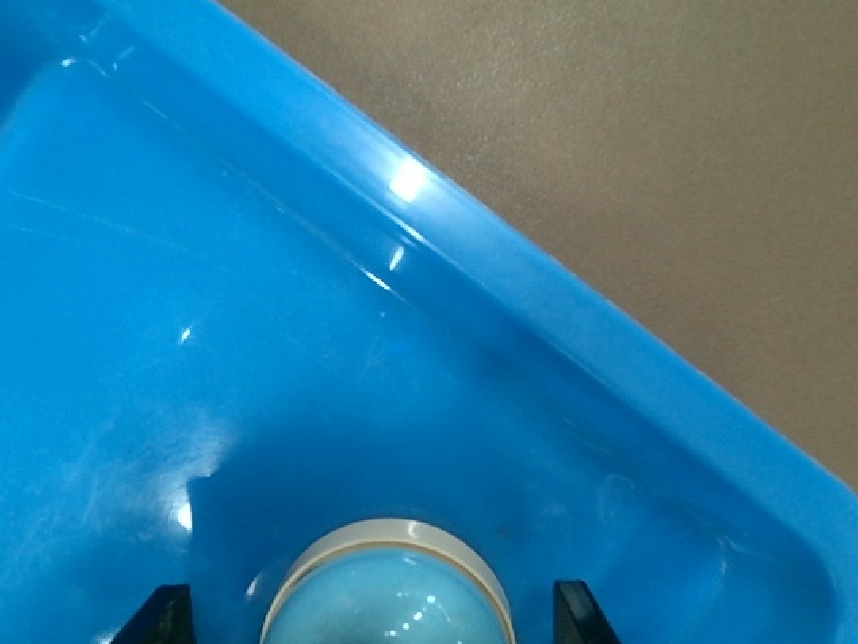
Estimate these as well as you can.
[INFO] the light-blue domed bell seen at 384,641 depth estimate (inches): 5
